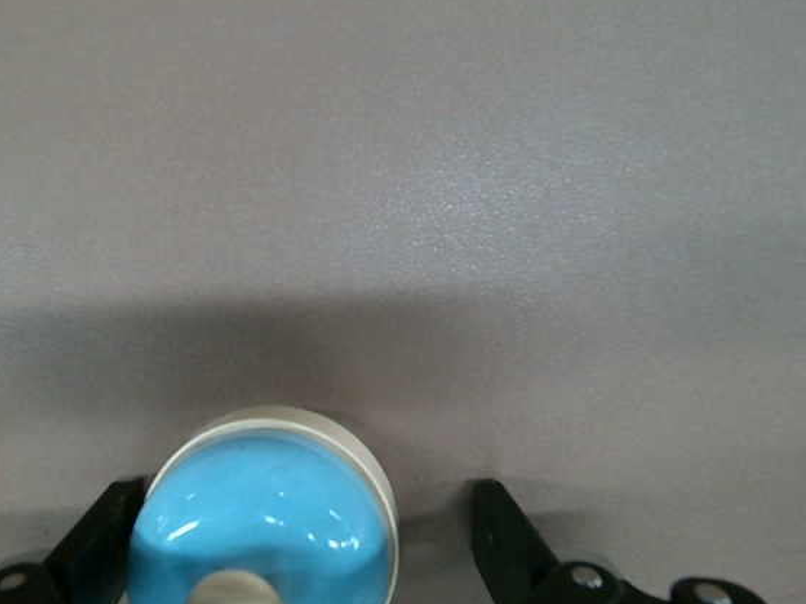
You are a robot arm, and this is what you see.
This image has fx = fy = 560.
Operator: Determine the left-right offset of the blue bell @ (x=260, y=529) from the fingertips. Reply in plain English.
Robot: 0.7 cm left or so.
